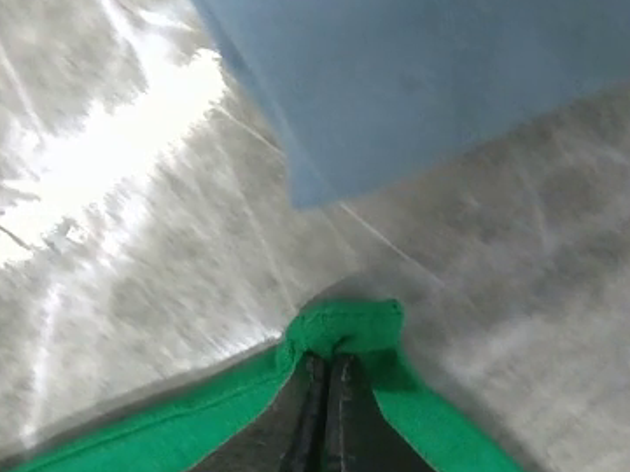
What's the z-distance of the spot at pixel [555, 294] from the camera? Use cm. 13.9
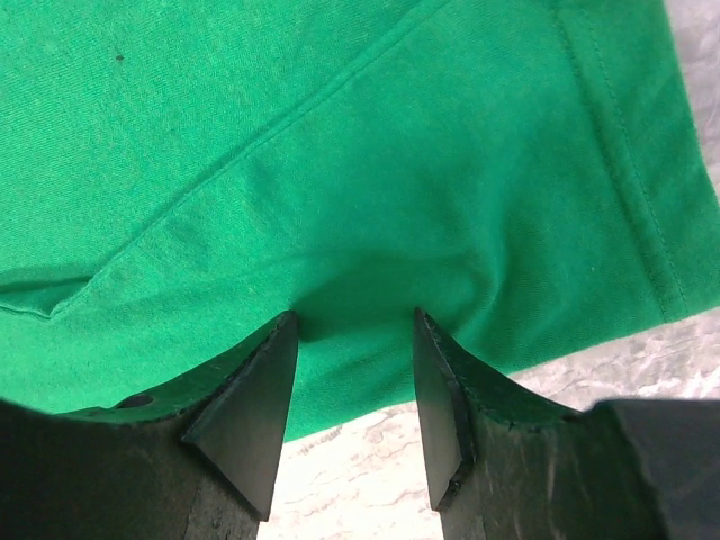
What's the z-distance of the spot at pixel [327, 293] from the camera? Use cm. 14.7
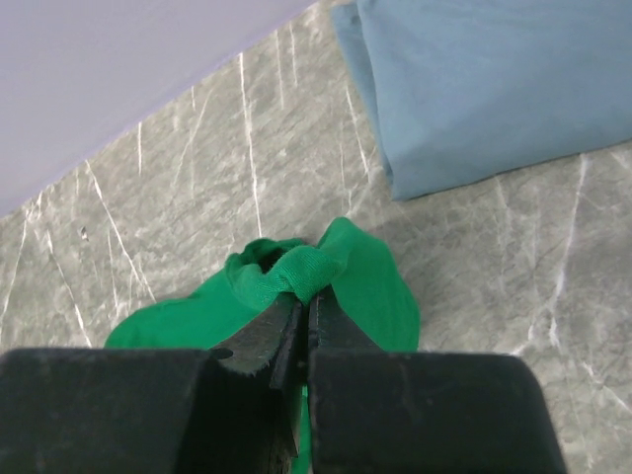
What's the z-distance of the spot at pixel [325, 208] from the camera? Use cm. 36.9
